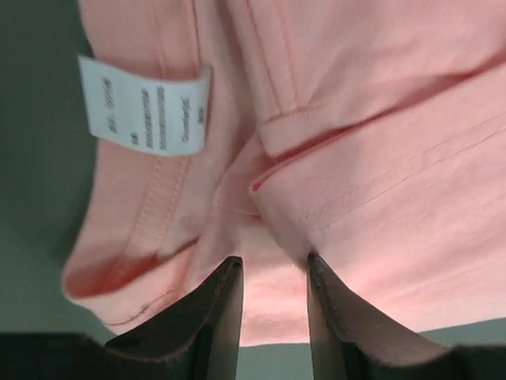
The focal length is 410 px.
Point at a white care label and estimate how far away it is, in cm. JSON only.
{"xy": [147, 115], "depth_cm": 11.2}
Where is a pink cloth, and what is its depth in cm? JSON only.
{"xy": [404, 129], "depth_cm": 12.9}
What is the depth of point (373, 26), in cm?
10.7
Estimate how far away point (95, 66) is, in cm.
10.7
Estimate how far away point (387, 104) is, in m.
0.12
